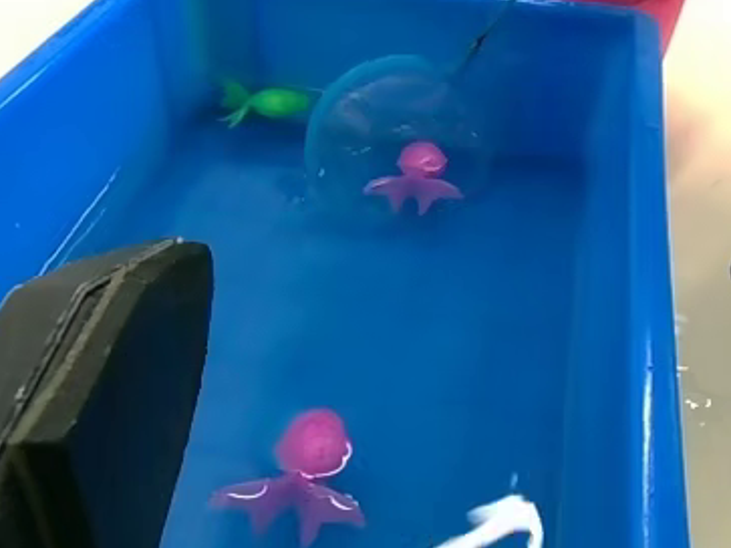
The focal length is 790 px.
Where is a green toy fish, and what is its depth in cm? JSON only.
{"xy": [274, 101], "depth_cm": 31.8}
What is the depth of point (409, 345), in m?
0.240
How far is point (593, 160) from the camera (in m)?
0.295
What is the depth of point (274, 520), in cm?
19.1
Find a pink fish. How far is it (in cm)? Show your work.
Pixel: (421, 162)
Edges: (382, 195), (446, 166)
Size in the image = √((446 - 382)² + (195 - 166)²) = 70 px
True size ≈ 2.6 cm
Depth = focal length · true size / size in the image = 790 · 2.6 / 70 = 29.3 cm
